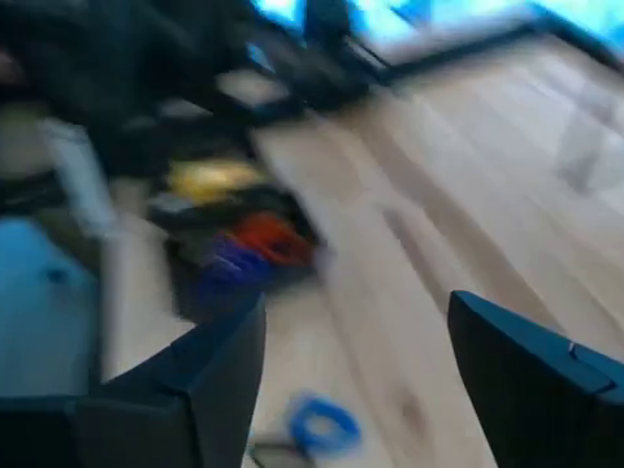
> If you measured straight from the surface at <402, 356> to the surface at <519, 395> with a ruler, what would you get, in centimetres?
30.7 cm
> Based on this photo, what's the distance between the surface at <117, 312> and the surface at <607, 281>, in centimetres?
48.9 cm
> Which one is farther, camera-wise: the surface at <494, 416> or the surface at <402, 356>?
the surface at <402, 356>
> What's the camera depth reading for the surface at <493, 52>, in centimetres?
66.5 cm
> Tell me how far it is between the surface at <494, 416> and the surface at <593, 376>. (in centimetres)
2.7 cm
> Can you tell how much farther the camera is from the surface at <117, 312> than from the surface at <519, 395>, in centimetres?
38.0 cm
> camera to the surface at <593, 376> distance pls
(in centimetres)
6.2 cm
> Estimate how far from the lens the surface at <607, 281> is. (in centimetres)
37.8 cm
